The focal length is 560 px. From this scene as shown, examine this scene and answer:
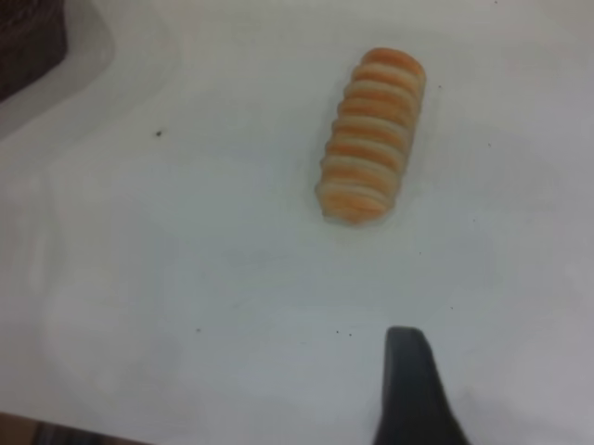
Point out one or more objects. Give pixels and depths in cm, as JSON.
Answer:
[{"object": "basket", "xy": [29, 47], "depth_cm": 46.3}, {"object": "bread", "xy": [371, 134], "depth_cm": 42.5}]

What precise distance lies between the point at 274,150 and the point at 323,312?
14.3cm

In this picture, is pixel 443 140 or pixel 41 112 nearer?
pixel 443 140

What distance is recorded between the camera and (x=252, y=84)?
49.6 centimetres

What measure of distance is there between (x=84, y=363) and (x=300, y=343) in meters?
0.17

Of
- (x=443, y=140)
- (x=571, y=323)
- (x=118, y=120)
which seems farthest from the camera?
(x=118, y=120)

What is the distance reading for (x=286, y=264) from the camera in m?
0.45

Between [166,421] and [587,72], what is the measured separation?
435mm

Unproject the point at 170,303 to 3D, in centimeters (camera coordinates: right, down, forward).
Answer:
(-9.6, 6.0, 44.6)

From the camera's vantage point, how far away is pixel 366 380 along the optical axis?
0.41 metres

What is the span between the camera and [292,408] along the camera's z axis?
0.41 m

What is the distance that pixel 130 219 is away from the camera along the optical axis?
0.47 metres

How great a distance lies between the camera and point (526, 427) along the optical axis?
1.297 ft

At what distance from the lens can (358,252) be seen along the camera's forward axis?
443mm

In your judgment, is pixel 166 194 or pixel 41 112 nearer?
pixel 166 194

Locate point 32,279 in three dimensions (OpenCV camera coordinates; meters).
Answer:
(-0.210, 0.043, 0.463)

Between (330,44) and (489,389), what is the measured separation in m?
0.31

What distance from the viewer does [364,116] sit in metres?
0.43
